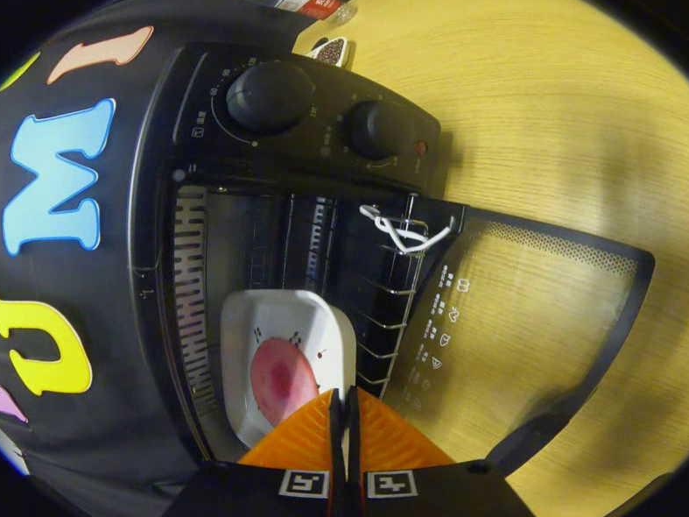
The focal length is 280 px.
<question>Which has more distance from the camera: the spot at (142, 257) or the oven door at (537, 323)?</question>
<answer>The oven door at (537, 323) sits farther back.</answer>
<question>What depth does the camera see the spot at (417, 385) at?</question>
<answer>About 18.3 cm from the camera.</answer>
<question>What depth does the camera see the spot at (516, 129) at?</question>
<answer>About 14.5 cm.</answer>
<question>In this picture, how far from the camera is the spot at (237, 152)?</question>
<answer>10.2 cm or so.</answer>
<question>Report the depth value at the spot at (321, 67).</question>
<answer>Somewhere near 10.9 cm.</answer>
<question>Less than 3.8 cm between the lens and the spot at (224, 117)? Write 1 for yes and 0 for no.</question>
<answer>0</answer>
